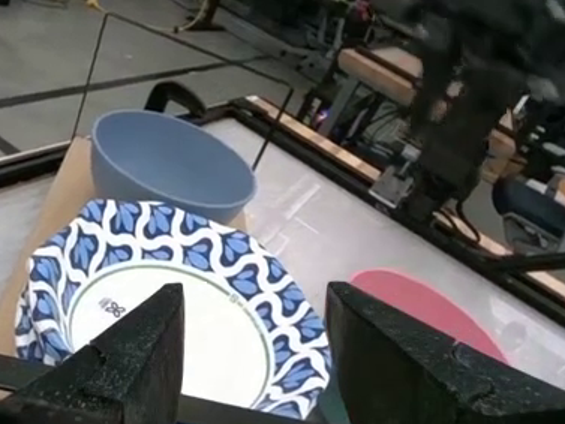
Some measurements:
### Which sits in front relative to the camera, the spot at <531, 213> or the spot at <406, 259>? Reply in plain English.
In the depth comparison of the spot at <531, 213> and the spot at <406, 259>, the closer one is the spot at <406, 259>.

### Along the viewing direction, how far away is the spot at <559, 140>? Reply in plain English.
Measured from the camera, the spot at <559, 140> is 149.4 centimeters away.

### Under 5.9 centimeters from the camera, the spot at <367, 393>?
no

### How far back from the lens is the spot at <498, 339>? Reply in plain English.
The distance between the lens and the spot at <498, 339> is 57.8 centimeters.

### Which has the larger depth value, the spot at <366, 223> or the spot at <257, 9>? Reply in plain English.
Of the spot at <366, 223> and the spot at <257, 9>, the camera is farther from the spot at <257, 9>.

